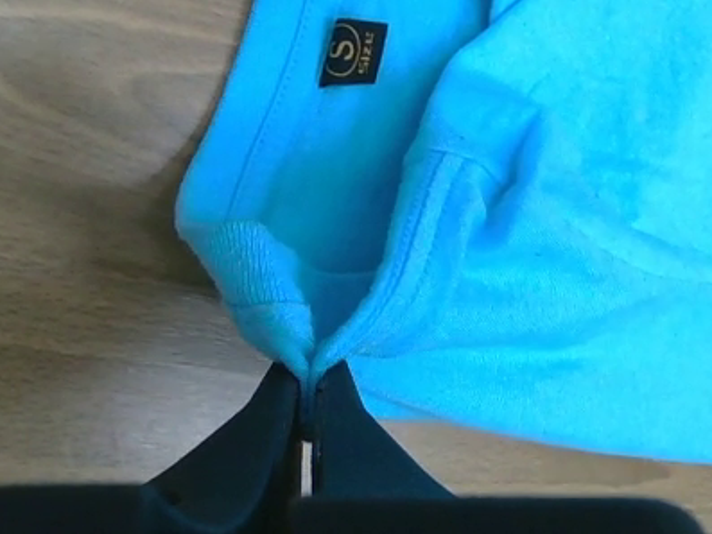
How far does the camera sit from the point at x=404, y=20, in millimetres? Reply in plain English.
Along the camera's viewing axis, the point at x=404, y=20 is 192 mm out.
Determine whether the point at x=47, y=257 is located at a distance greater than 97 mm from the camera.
yes
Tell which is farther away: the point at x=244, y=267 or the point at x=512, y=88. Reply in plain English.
For the point at x=244, y=267 versus the point at x=512, y=88, the deeper object is the point at x=512, y=88.
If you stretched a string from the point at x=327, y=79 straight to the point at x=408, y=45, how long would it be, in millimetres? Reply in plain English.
The segment joining the point at x=327, y=79 and the point at x=408, y=45 has a length of 27 mm.
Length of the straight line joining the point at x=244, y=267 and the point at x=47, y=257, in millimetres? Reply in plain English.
A string stretched from the point at x=244, y=267 to the point at x=47, y=257 would measure 49 mm.
